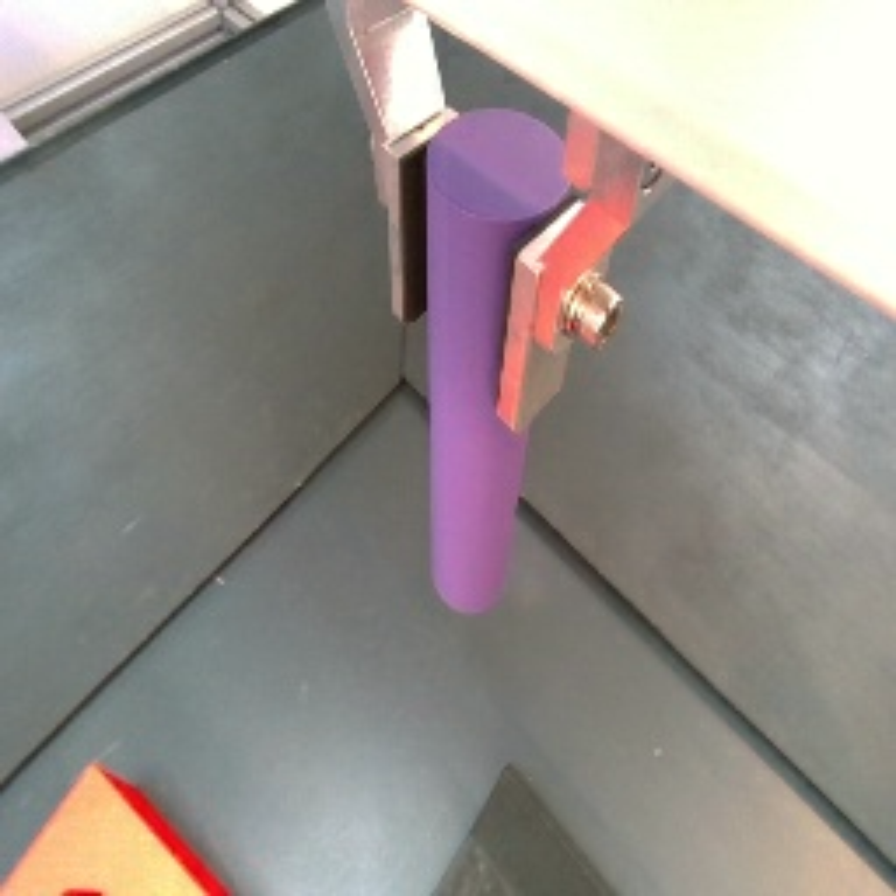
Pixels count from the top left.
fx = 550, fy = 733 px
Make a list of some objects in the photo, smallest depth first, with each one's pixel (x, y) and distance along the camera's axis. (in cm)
1. red block: [103, 838]; 26.2 cm
2. dark gray block: [516, 848]; 28.7 cm

